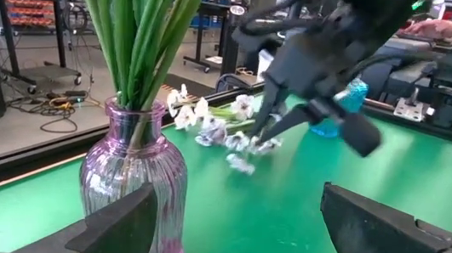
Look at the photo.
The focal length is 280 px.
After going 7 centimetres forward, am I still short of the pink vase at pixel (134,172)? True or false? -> false
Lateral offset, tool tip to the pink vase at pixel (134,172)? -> left: 0.051 metres
